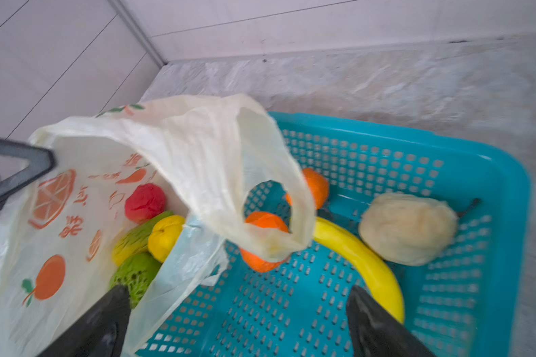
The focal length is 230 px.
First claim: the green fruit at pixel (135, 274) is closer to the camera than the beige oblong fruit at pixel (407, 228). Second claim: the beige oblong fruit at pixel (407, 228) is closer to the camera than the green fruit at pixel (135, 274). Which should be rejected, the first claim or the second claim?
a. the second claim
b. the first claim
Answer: b.
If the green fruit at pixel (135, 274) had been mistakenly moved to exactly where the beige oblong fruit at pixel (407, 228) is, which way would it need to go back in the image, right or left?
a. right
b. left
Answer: b.
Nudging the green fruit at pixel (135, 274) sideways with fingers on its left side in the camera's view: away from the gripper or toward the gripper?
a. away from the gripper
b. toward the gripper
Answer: b.
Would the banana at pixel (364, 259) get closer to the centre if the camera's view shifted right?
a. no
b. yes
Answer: b.
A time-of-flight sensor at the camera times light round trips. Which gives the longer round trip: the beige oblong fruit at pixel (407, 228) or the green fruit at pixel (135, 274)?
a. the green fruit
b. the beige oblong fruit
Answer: a.
